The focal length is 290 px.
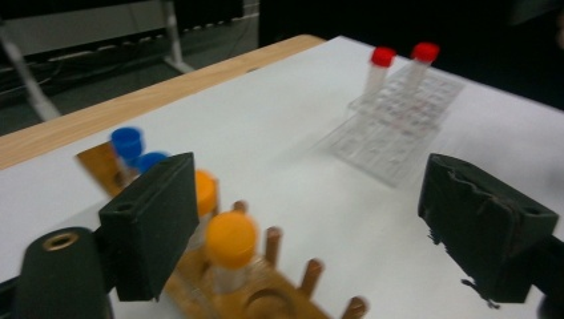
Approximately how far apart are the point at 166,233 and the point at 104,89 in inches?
72.46

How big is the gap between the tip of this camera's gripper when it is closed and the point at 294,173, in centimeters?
20.7

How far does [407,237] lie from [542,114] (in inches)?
15.05

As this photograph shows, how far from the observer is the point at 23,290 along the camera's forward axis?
0.153ft

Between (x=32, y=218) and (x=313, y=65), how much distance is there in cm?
45.7

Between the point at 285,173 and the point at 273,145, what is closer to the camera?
the point at 285,173

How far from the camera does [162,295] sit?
20.9cm

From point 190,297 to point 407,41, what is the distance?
3.596ft

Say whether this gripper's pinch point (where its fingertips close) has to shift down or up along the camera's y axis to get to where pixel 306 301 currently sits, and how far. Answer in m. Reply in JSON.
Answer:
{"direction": "down", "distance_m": 0.059}

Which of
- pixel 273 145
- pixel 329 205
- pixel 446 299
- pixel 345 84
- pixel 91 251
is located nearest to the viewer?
pixel 91 251

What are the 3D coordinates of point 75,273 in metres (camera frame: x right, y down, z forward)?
(-0.036, 0.020, 0.050)

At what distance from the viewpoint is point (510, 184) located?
33.3cm

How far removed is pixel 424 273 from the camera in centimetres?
24.3

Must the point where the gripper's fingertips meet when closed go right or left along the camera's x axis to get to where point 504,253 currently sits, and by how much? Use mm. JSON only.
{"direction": "right", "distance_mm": 39}

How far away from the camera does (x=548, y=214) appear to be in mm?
59

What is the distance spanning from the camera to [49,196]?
0.892 ft

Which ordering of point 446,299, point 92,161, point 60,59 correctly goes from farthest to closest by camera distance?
point 60,59 > point 446,299 > point 92,161

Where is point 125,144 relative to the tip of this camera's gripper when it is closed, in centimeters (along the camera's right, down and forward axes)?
(-9.3, -1.6, 4.0)

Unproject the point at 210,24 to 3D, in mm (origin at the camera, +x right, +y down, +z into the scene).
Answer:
(-596, -1134, 2407)

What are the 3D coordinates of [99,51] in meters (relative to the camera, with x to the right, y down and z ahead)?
(-1.225, -0.730, 1.919)

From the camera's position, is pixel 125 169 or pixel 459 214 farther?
pixel 125 169

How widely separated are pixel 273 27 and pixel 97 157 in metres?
1.491

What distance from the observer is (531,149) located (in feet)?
1.270

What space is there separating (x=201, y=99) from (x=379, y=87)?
254mm

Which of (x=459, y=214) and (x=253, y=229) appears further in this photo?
(x=253, y=229)

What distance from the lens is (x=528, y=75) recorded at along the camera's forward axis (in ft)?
2.432

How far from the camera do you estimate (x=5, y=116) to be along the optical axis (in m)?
1.357
